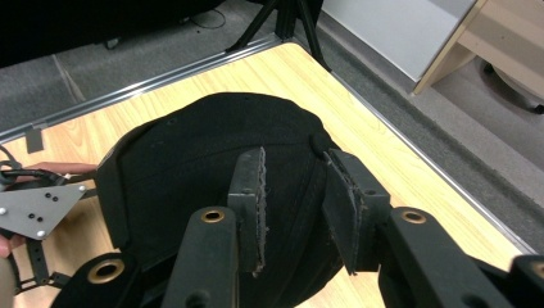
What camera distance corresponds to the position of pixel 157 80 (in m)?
1.353

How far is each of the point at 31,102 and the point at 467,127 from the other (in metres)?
2.057

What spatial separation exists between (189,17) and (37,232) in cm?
152.3

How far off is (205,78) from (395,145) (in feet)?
1.238

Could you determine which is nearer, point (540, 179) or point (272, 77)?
point (272, 77)

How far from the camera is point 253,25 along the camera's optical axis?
4.788 feet

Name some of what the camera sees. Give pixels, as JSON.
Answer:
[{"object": "cap", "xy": [212, 154]}]

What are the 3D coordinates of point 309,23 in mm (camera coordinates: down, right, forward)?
(-660, 194, 1411)

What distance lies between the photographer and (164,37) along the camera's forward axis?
153.9cm

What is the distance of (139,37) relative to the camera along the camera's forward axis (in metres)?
1.514

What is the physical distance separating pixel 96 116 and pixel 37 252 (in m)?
0.246

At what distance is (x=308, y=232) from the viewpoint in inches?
6.26

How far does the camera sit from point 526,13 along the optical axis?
1015 millimetres

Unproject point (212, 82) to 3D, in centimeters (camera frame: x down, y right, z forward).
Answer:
(-13.7, -11.4, 53.9)

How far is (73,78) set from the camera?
51.28 inches

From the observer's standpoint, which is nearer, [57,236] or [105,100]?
[57,236]

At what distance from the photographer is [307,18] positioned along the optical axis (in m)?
1.399

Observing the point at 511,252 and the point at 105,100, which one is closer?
the point at 511,252
